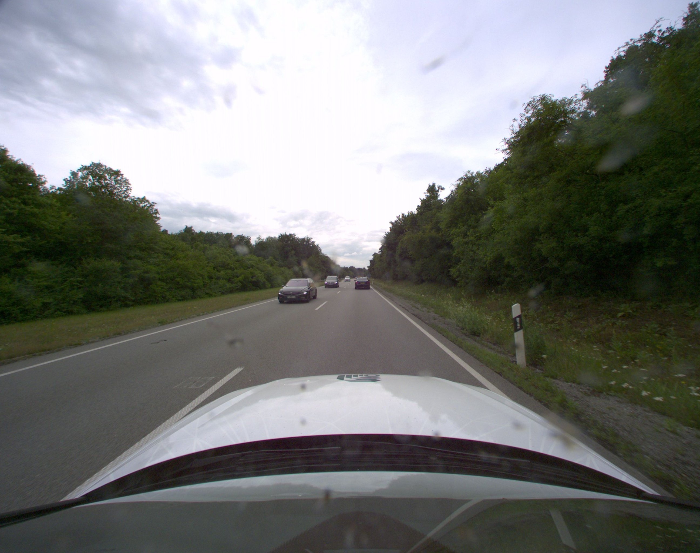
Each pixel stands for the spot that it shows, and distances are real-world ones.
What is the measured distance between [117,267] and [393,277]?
133 ft

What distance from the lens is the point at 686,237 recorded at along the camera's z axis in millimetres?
5944

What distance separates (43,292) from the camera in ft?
50.1

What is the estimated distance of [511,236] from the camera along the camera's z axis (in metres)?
9.50

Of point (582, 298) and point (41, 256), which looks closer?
point (582, 298)

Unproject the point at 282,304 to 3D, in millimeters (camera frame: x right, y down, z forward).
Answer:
(-4134, 1643, 14929)

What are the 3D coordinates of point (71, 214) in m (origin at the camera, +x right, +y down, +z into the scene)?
(-25.28, -5.30, 23.35)

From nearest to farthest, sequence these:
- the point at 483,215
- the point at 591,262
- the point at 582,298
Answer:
the point at 591,262
the point at 582,298
the point at 483,215

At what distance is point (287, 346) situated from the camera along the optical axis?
5.74 metres

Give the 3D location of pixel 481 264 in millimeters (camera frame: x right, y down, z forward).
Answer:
(6591, -531, 13582)

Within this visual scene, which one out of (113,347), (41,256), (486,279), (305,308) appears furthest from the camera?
(41,256)

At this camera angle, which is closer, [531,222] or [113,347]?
[113,347]

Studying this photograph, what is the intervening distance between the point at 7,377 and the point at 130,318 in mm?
11703

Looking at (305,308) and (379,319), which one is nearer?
(379,319)

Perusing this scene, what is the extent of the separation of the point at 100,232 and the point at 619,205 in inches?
1119

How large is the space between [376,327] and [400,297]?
442 inches

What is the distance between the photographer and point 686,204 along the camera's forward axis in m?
5.24

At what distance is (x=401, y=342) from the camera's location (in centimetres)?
596

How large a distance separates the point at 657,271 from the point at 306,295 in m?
14.8

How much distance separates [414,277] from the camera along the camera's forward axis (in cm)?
3008

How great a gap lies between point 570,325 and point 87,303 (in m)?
25.6

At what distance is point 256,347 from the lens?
18.7 ft

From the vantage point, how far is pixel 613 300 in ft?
23.9
